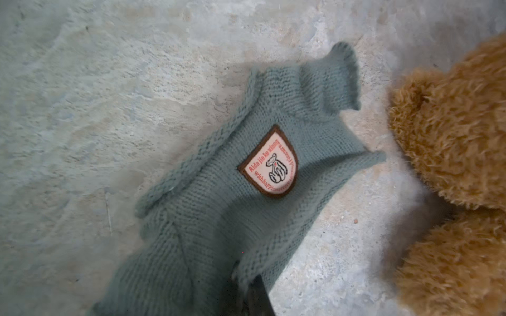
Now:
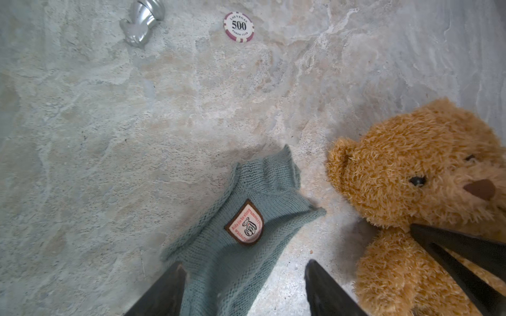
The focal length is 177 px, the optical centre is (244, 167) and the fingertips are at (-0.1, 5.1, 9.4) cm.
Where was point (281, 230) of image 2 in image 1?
[328, 177]
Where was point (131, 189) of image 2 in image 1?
[93, 103]
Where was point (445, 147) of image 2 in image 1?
out of view
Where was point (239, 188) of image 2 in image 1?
[262, 106]
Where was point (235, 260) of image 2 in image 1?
[256, 219]
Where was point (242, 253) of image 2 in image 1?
[265, 208]
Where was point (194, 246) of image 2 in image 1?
[192, 192]
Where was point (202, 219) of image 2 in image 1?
[202, 148]
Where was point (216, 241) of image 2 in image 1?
[226, 187]
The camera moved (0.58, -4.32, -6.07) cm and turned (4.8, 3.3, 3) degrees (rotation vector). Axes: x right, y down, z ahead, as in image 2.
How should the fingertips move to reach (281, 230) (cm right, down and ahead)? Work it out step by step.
In image 1: (328, 177)
Lens distortion: small, but non-square pixels can throw off triangulation
Depth by eye ≈ 17.1 cm
Right of the camera ≈ 3.7 cm
Down from the camera ≈ 5.7 cm
Offset = (right, down, depth) - fingertips = (3.7, 5.7, 17.1) - (-0.1, 5.1, 9.4) = (3.8, 0.6, 7.7) cm
Would the fingertips close on that exact spot? no
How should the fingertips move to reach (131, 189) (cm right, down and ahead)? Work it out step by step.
In image 1: (93, 103)
Lens distortion: small
With the camera's turn undone = (93, 103) rotated by (-4.8, -3.3, -3) degrees = (76, 125)
Disparity in y = 125 - 189 = -64 px
Pixels from centre = 125 - 167 = -42 px
Depth = (focal length × move down - pixels from centre × move ahead) / disparity = (177 × (-4.32) - (-42) × (-6.07)) / (-64) = (-764.64 - 254.94) / (-64) = -1019.58 / (-64) = 15.9 cm
Right of the camera ≈ -10.2 cm
Down from the camera ≈ 1.8 cm
Offset = (right, down, depth) - fingertips = (-10.2, 1.8, 15.9) - (-0.1, 5.1, 9.4) = (-10.1, -3.3, 6.5) cm
Would the fingertips close on that exact spot? no
